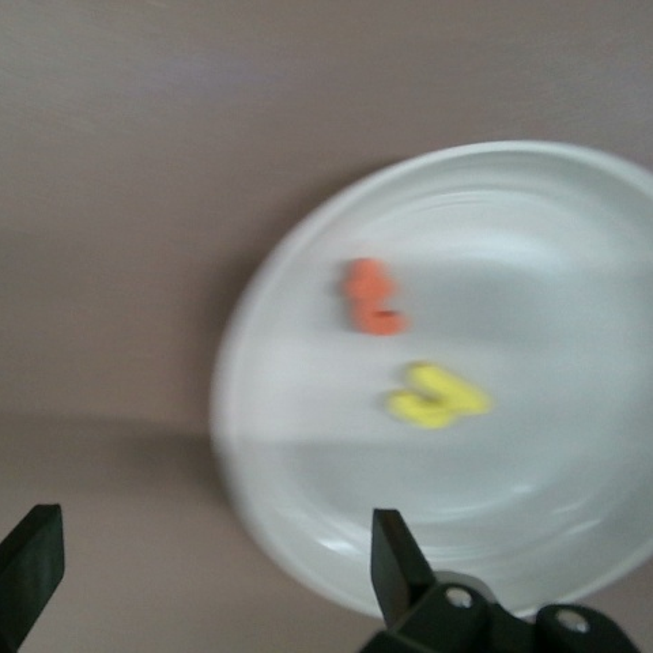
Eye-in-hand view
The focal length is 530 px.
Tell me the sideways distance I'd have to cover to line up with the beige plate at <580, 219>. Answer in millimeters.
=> I need to move sideways to line up with the beige plate at <580, 219>, and the move is 135 mm right.
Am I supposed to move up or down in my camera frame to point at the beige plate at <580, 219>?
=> Going by the hand-eye camera, the hand must shift toward the beige plate at <580, 219> up.
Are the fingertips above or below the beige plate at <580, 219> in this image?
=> In the image, the fingertips are below the beige plate at <580, 219>.
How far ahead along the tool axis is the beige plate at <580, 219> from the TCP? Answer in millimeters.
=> Along the gripper's pointing direction, the beige plate at <580, 219> lies ahead of the fingertips by 47 mm.
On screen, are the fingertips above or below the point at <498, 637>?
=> The fingertips appear above the point at <498, 637> in the picture.
